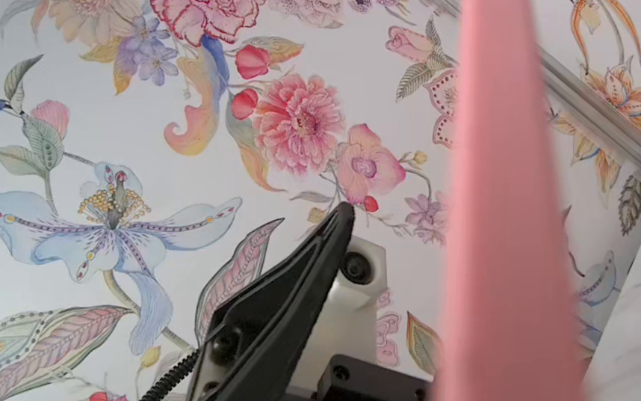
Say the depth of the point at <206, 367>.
Looks like 16.9 cm.

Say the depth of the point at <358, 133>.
Looks like 68.9 cm.

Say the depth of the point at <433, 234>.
Looks like 66.8 cm.

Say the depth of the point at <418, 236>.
Looks like 66.7 cm.

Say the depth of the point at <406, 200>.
Looks like 67.5 cm.

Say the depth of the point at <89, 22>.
Looks like 69.8 cm.

